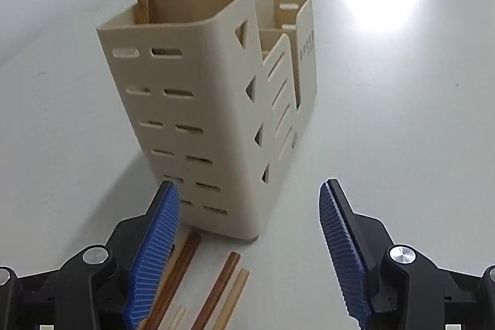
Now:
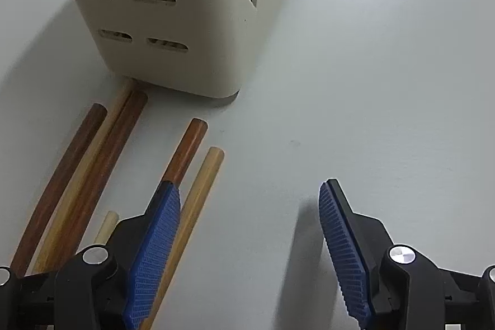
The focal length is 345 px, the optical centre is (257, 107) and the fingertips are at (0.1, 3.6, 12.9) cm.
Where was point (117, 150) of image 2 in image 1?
[181, 273]
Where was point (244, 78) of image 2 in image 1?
[262, 226]
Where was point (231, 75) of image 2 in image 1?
[254, 225]
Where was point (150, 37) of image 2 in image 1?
[204, 204]
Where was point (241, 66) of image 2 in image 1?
[260, 220]
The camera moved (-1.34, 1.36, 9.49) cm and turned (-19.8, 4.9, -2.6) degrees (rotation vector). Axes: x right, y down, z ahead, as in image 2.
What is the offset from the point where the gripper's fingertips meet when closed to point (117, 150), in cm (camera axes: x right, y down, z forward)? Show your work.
In image 1: (181, 273)
Lens distortion: noticeable, but triangulation still works here
Without the rotation = (181, 273) rotated by (19.8, -4.9, 2.6) degrees = (154, 141)
Parallax in x = 154 − 117 = 37 px
Pixels from centre = 154 − 257 = -103 px
Depth = (focal length × move right − pixels from centre × move ahead) / parallax = (345 × (-1.34) − (-103) × 9.49) / 37 = (-462.3 − (-977.47)) / 37 = 515.17 / 37 = 13.9 cm
Right of the camera ≈ -6.1 cm
Down from the camera ≈ 1.8 cm
From the fingertips = (right, down, depth) − fingertips = (-6.1, 1.8, 13.9) − (0.1, 3.6, 12.9) = (-6.2, -1.8, 1.0) cm
Between the fingers? no
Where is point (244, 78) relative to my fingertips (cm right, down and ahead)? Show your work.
In image 1: (262, 226)
Lens distortion: too large to triangulate
Depth ≈ 16.2 cm
Right of the camera = (x − centre x) × depth / focal length = (244 − 257) × 16.2 / 345 = -0.6 cm
Down from the camera = (y − centre y) × depth / focal length = (78 − 107) × 16.2 / 345 = -1.4 cm
From the fingertips = (right, down, depth) − fingertips = (-0.6, -1.4, 16.2) − (0.1, 3.6, 12.9) = (-0.7, -5.0, 3.3) cm
Between the fingers? no
